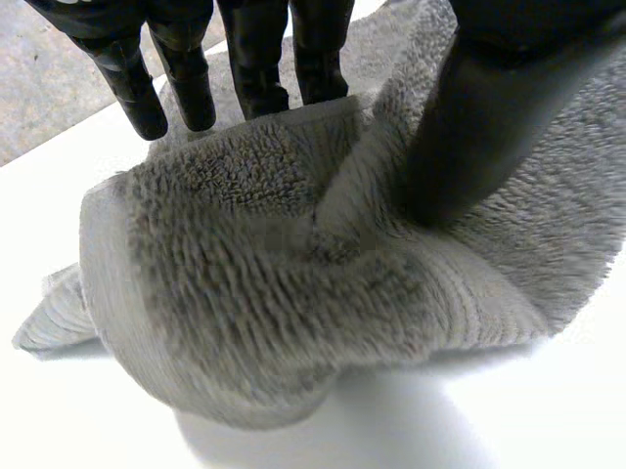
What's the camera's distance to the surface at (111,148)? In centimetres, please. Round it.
approximately 44 centimetres
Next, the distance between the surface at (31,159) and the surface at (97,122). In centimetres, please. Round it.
approximately 10 centimetres
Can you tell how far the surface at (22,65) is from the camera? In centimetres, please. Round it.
approximately 54 centimetres
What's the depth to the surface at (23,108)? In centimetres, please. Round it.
approximately 56 centimetres
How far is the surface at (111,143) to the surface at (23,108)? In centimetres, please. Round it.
approximately 22 centimetres
